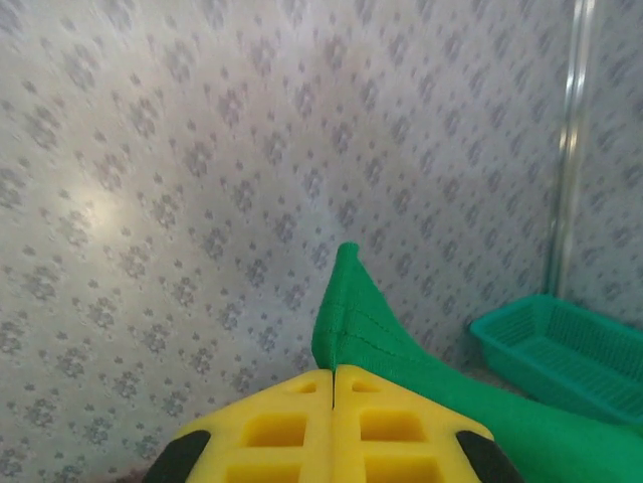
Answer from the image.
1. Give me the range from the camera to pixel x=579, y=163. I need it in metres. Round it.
0.87 m
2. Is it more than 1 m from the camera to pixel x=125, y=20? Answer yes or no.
No
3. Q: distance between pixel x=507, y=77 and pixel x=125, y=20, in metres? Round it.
0.67 m
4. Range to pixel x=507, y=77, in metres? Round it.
0.77 m
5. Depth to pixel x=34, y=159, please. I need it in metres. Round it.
0.49 m
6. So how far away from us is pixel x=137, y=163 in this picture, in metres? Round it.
0.54 m
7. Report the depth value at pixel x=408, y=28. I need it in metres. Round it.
0.65 m
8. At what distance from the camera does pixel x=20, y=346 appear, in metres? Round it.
0.54 m
